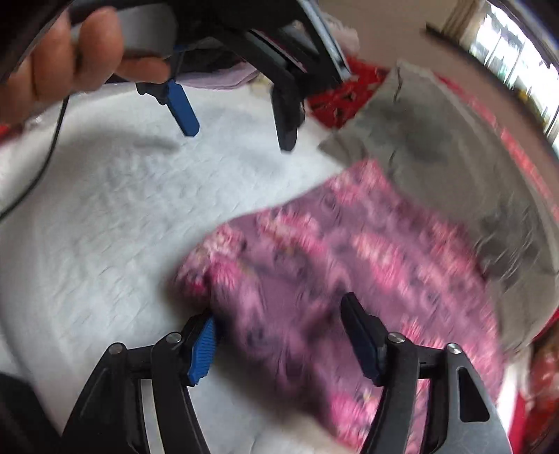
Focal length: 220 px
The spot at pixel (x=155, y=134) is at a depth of two hundred ten millimetres.
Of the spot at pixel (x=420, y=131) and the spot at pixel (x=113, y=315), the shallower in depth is the spot at pixel (x=113, y=315).
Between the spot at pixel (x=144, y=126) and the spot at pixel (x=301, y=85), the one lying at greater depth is the spot at pixel (x=144, y=126).
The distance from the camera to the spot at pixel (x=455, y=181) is two hundred forty-four millimetres.
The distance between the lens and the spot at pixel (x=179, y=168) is one hundred ninety-two millimetres.
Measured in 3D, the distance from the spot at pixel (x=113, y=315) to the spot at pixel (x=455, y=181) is four hundred twenty-nine millimetres.
